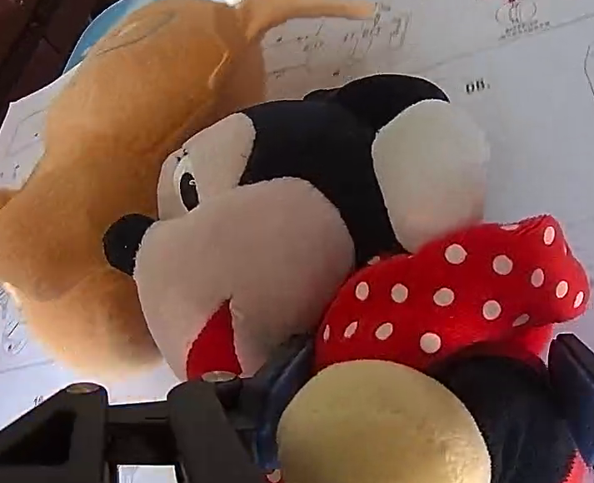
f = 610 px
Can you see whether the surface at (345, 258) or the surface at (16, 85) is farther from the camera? My answer is the surface at (16, 85).
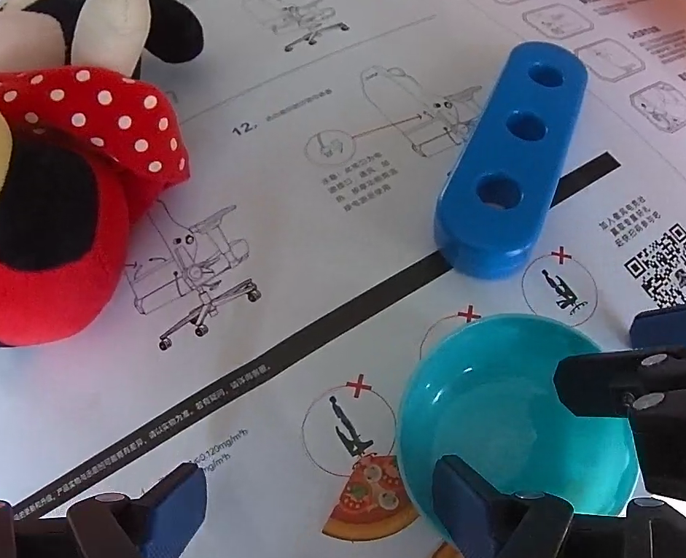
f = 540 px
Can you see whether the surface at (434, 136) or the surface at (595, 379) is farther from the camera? My answer is the surface at (434, 136).
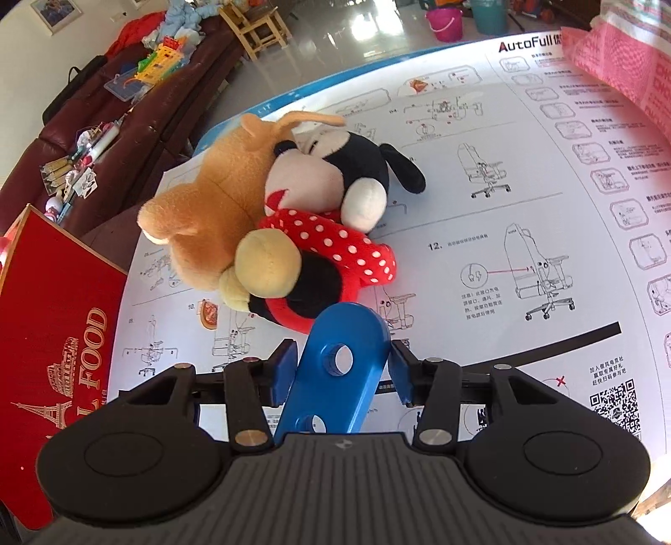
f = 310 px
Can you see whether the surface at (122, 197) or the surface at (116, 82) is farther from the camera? My answer is the surface at (116, 82).
